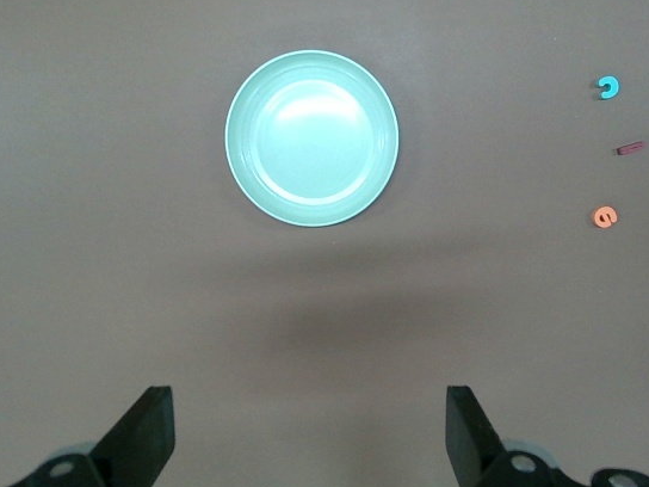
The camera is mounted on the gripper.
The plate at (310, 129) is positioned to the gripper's left.
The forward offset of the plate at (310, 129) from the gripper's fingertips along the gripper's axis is 38.8 centimeters.
